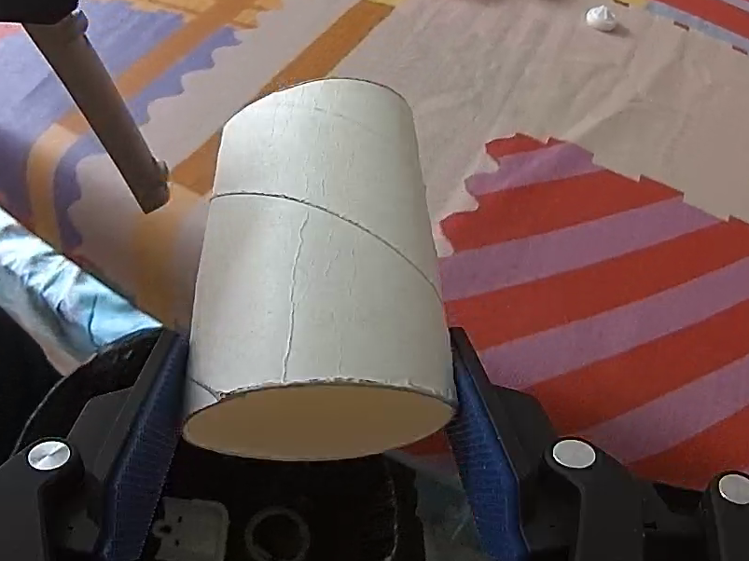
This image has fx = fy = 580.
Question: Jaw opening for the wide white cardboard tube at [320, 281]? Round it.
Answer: Approx. 5 centimeters.

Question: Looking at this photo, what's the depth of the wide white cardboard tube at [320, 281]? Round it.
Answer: Approx. 11 centimeters.

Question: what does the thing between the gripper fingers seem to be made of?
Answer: it looks like it's made of cardboard.

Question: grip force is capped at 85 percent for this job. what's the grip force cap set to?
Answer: 85 percent

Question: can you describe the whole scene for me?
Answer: a black gripper with blue finger pads holds a creased white cardboard tube in the middle of the view. behind it is a patterned cloth with red and purple stripes, plus orange and yellow bands. there's a small white item near the top right and a brownish rod-like piece at the upper left.

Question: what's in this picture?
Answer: a gripper with blue pads is holding a white cardboard tube over a colorful patterned cloth.

